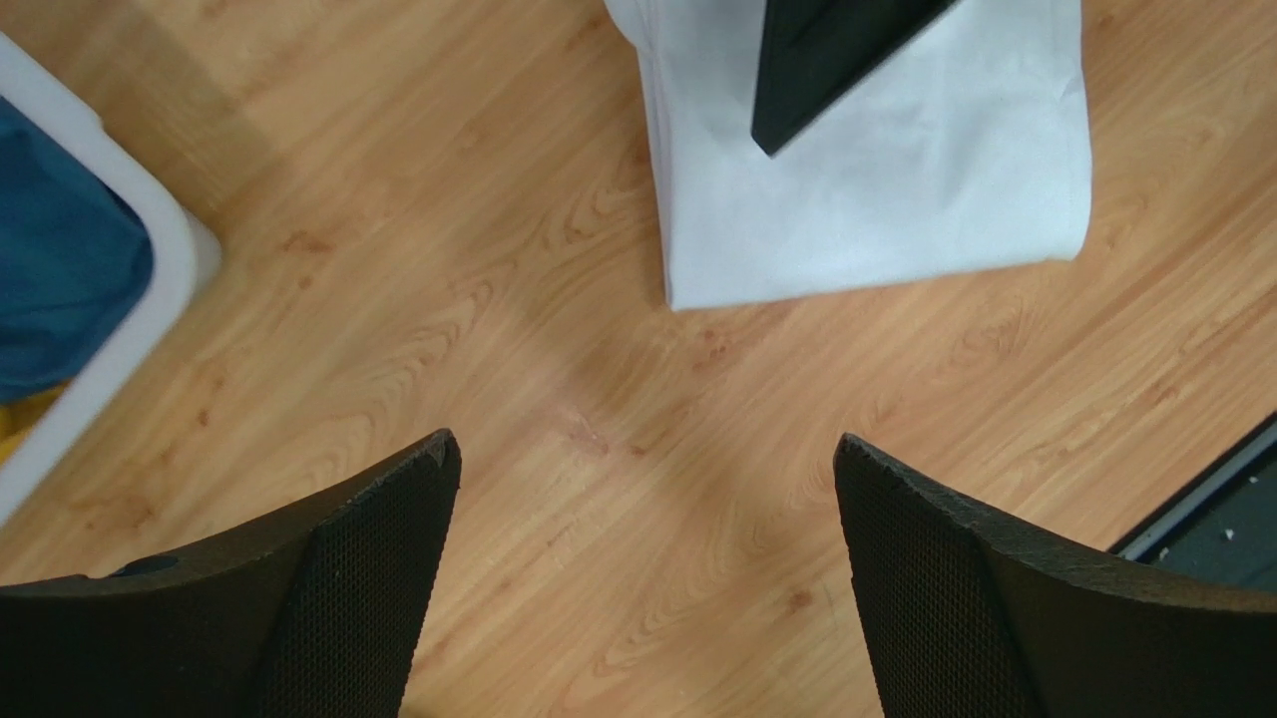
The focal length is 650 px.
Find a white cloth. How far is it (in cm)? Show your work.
Location: (929, 185)
Opposite edges: (652, 154), (1088, 124)
Apparent size = √((1088 - 652)² + (154 - 124)²) = 437 px
Actual size ≈ 22.2 cm
Depth = focal length · actual size / apparent size = 650 · 22.2 / 437 = 33.0 cm
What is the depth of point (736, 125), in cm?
31.8
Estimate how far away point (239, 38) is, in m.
0.322
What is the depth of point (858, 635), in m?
0.410
